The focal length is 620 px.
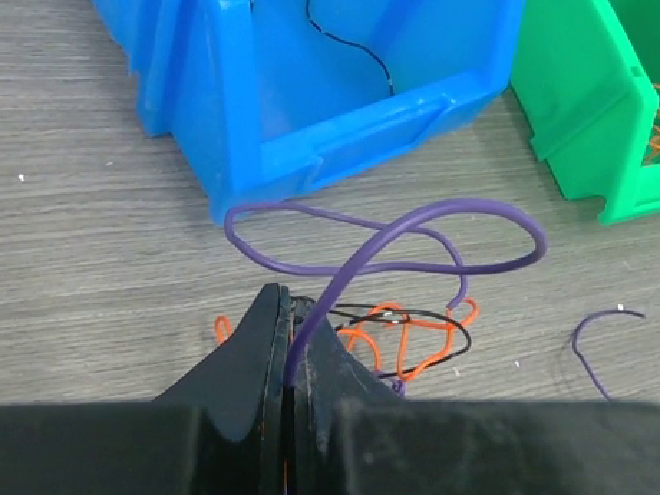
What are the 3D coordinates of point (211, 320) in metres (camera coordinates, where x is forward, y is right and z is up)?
(0.257, -0.050, -0.030)

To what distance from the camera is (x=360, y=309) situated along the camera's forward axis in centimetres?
28.4

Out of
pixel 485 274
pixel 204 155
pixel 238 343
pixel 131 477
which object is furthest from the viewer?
pixel 485 274

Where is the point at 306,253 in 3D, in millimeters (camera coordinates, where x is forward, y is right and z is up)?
(286, -11, -3)

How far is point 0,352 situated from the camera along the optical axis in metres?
0.224

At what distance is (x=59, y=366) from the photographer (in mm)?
229

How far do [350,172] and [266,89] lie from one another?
6.8 cm

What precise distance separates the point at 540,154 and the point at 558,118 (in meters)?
0.022

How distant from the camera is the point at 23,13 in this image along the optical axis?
283 mm

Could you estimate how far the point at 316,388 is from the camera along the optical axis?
88 mm

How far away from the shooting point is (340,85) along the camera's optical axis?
12.96 inches

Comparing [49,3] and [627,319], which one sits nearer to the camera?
[49,3]

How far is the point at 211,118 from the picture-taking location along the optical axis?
0.232m

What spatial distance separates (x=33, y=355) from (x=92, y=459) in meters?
0.221

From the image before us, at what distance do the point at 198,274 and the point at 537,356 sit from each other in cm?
17.0

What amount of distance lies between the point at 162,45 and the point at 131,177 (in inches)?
2.78

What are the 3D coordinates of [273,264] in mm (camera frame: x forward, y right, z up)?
(273, -25, -8)

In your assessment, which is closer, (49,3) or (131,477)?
(131,477)

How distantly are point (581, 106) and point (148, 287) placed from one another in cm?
23.6

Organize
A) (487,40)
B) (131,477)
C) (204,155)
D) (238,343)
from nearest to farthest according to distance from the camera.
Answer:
(131,477)
(238,343)
(204,155)
(487,40)

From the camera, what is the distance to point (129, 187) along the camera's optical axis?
0.879 ft

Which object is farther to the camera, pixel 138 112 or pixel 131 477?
pixel 138 112

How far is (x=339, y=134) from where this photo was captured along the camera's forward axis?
0.817ft
